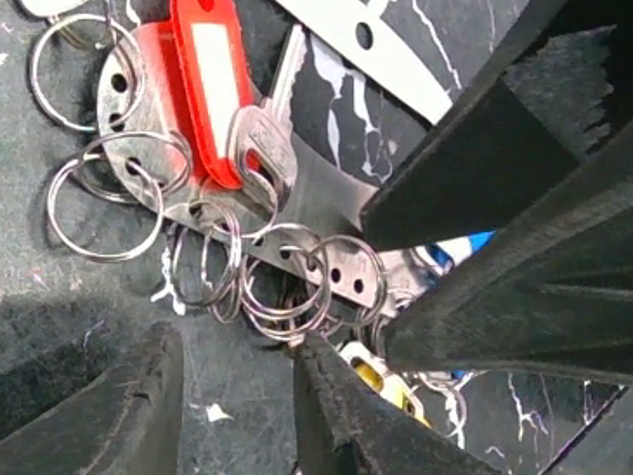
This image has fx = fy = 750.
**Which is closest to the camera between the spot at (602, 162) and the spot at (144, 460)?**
spot at (144, 460)

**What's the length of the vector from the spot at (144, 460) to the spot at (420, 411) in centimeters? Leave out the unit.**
15.6

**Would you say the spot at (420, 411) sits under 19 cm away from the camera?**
Nope

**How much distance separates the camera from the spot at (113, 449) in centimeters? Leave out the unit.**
8.3

